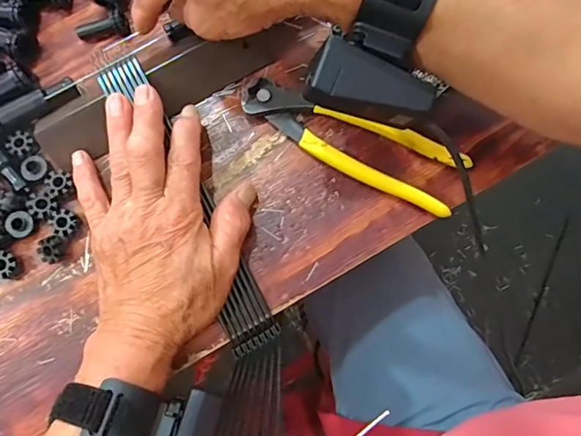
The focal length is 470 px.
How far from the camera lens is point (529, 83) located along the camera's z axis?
244 mm

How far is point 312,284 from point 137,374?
12.7 cm

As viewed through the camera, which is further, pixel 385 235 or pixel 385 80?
pixel 385 235

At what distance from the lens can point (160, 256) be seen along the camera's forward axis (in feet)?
0.951

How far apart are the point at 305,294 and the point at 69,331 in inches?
6.51

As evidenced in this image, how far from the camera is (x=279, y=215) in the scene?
33.8 centimetres

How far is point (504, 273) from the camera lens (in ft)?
3.333

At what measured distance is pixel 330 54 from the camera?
0.814 ft

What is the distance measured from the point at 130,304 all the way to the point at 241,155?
0.428ft

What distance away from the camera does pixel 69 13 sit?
0.368 meters

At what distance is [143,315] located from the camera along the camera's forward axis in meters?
0.285

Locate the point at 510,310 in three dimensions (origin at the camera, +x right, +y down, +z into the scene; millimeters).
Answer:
(473, 199, 1012)

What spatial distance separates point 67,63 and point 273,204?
192mm

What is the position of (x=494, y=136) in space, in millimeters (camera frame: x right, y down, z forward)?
(142, -57, 329)

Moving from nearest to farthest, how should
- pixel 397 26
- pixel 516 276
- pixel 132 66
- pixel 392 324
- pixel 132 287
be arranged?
pixel 397 26 → pixel 132 287 → pixel 132 66 → pixel 392 324 → pixel 516 276

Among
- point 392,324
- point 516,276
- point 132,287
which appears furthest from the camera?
point 516,276

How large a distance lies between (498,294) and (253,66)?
0.863m

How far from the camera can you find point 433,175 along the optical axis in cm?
33.9

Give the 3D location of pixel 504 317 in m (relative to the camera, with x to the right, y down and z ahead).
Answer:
(0.459, 0.213, 1.011)

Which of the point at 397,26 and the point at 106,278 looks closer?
the point at 397,26

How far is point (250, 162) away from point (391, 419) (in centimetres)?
28.3

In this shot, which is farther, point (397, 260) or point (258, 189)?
point (397, 260)

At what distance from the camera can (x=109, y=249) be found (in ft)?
0.991
